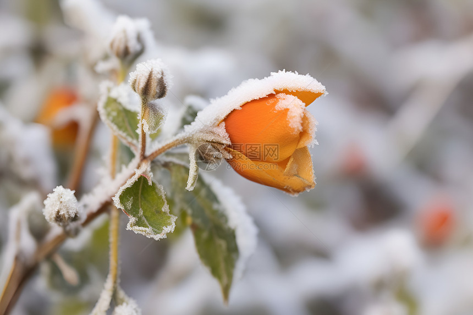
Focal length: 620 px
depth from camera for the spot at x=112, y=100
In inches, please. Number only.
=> 5.2
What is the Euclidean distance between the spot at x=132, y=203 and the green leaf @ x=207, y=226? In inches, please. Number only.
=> 1.1
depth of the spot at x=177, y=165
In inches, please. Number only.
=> 5.1
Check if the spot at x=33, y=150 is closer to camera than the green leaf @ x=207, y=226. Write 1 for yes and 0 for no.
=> 0
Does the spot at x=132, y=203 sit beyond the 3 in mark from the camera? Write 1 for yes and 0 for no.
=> 1
